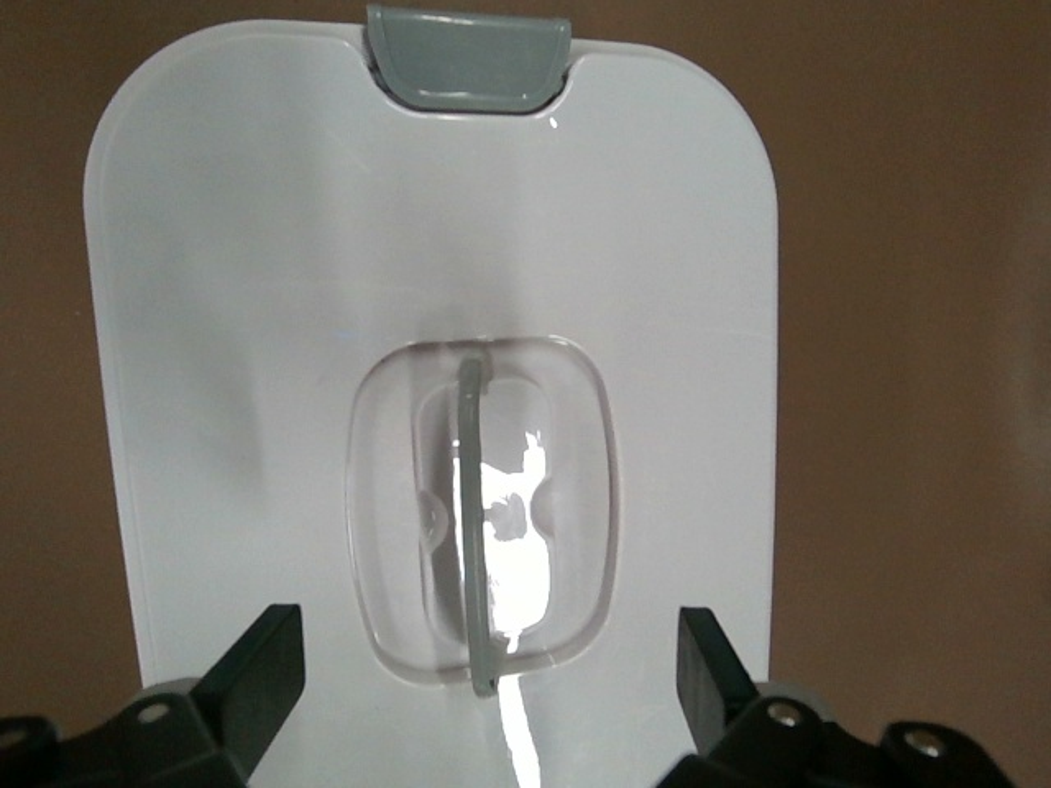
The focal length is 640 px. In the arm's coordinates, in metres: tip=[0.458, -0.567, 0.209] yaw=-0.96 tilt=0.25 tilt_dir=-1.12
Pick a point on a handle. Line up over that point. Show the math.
Handle: at (472, 368)
Where the gripper would land: (456, 552)
Gap right in the picture ~ 0.008 m
Gap up in the picture ~ 0.065 m
Picture right, in the arm's axes = (cos(yaw), sin(yaw)) = (cos(-0.96), sin(-0.96)) = (0.574, -0.819)
Picture up, in the arm's axes = (-sin(yaw), cos(yaw)) = (0.819, 0.574)
Move = gap right * picture right + gap up * picture up = 0.008 * (0.574, -0.819) + 0.065 * (0.819, 0.574) = (0.058, 0.031) m
New position = tip + move = (0.458, -0.567) + (0.058, 0.031) = (0.516, -0.536) m
Distance to move = sqrt(0.058**2 + 0.031**2) = 0.066 m
Lined up already (within 0.02 m)? 0.066 >= 0.02, so no
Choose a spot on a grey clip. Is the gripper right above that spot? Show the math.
Grey clip: at (444, 61)
Where the gripper would land: (456, 552)
Gap right in the picture ~ 0.001 m
Gap up in the picture ~ 0.163 m
Picture right, in the arm's axes = (cos(yaw), sin(yaw)) = (cos(-0.96), sin(-0.96)) = (0.574, -0.819)
Picture up, in the arm's axes = (-sin(yaw), cos(yaw)) = (0.819, 0.574)
Move = gap right * picture right + gap up * picture up = 0.001 * (0.574, -0.819) + 0.163 * (0.819, 0.574) = (0.134, 0.093) m
New position = tip + move = (0.458, -0.567) + (0.134, 0.093) = (0.592, -0.474) m
Distance to move = sqrt(0.134**2 + 0.093**2) = 0.163 m
Lined up (within 0.02 m)? 0.163 >= 0.02, so no
